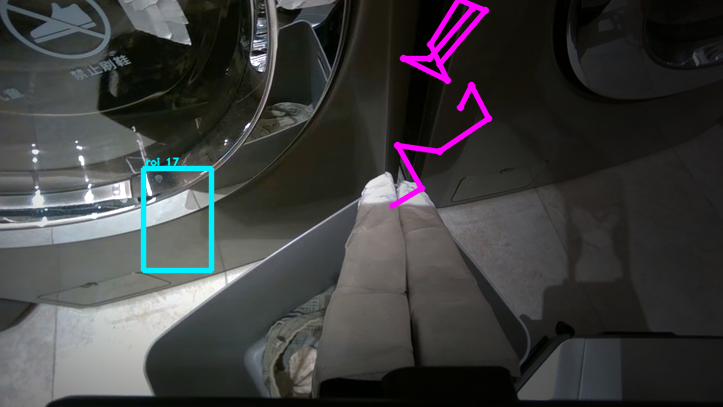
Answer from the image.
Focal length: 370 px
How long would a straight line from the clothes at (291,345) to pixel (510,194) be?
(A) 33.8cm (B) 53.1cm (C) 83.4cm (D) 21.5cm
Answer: B
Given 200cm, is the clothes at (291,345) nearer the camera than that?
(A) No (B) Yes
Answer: B
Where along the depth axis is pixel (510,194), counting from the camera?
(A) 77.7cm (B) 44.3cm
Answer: A
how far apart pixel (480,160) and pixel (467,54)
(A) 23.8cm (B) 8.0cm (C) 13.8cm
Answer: A
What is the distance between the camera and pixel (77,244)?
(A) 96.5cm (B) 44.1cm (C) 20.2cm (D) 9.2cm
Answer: B
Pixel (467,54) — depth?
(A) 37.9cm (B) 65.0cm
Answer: A
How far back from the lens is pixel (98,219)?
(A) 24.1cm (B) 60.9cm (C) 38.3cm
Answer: C
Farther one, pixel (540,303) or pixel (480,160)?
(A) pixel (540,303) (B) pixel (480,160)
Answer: A
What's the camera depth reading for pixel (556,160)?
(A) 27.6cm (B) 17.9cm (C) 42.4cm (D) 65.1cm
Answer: D
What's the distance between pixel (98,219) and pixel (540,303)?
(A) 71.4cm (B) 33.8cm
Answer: A
